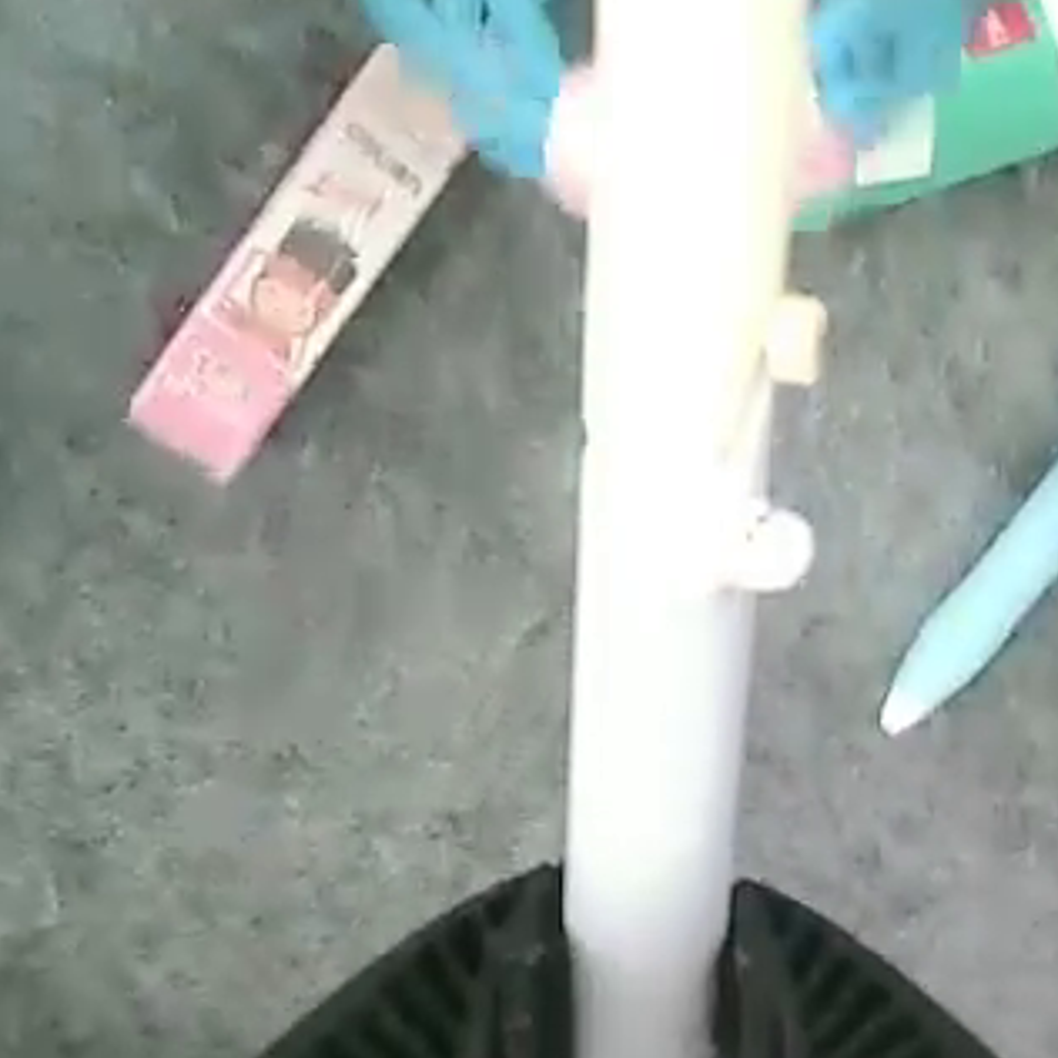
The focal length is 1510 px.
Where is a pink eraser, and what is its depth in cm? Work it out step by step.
Pixel: (336, 219)
Edge pixels: (176, 451), (427, 91)
Apparent size = sqrt((427 - 176)^2 + (451 - 91)^2) = 439 px
Physical size ≈ 5.8 cm
Distance from the camera = focal length * physical size / apparent size = 1510 * 5.8 / 439 = 19.9 cm
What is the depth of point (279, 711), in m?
0.232
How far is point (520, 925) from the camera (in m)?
0.122
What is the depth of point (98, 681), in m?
0.230
